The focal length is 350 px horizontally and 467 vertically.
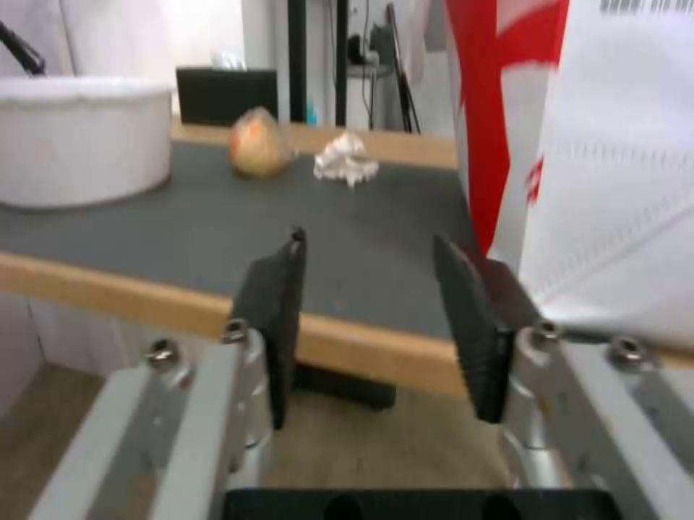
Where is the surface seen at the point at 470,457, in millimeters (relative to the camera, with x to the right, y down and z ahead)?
(392, 473, 1108)

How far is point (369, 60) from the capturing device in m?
2.11

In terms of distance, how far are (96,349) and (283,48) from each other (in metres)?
1.09

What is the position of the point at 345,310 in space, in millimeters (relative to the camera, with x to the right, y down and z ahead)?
(-1, 30, 270)

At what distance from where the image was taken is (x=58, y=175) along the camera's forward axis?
1.259 feet

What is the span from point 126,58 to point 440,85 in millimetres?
2381

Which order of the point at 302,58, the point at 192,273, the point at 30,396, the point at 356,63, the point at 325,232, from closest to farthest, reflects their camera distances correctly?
the point at 192,273 → the point at 325,232 → the point at 302,58 → the point at 30,396 → the point at 356,63

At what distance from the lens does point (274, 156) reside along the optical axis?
51.4 cm

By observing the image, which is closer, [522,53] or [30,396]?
[522,53]

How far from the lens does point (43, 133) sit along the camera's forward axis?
36.1cm

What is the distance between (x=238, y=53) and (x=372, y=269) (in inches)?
28.86

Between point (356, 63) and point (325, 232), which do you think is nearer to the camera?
point (325, 232)

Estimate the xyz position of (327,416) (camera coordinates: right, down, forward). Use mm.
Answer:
(-65, 401, 1191)

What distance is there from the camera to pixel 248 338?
3.14 inches

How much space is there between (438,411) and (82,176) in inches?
45.16

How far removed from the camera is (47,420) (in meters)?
1.20

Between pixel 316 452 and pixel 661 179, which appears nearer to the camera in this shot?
pixel 661 179

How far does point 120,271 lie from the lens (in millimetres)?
314

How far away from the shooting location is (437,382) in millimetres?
239

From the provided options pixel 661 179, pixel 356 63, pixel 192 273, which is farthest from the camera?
pixel 356 63

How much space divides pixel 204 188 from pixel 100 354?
119.0 cm

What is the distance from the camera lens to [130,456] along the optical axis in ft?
0.20

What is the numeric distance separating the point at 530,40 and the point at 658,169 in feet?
0.31
